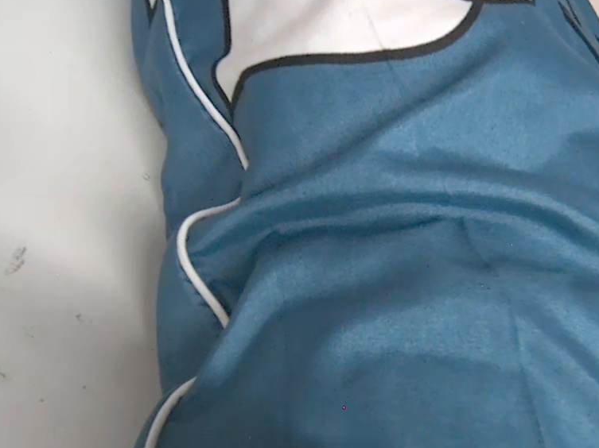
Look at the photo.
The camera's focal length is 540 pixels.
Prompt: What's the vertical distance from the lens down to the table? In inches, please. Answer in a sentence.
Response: The camera is 8 inches above the table.

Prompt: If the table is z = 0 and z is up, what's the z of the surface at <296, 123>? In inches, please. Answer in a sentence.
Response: Relative to the table, the height of the surface at <296, 123> is 4 inches.

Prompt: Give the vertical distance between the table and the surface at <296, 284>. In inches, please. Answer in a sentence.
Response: The surface at <296, 284> is 4 inches above the table.

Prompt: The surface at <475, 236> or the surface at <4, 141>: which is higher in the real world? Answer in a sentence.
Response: Of the surface at <475, 236> and the surface at <4, 141>, the surface at <475, 236> is higher.

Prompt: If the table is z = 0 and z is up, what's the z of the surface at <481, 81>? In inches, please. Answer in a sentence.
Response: Relative to the table, the height of the surface at <481, 81> is 6 inches.

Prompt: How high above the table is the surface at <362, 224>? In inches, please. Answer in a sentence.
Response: The surface at <362, 224> is 5 inches above the table.

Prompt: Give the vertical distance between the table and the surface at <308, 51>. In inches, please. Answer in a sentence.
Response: Measured up from the table, the surface at <308, 51> is at 5 inches.

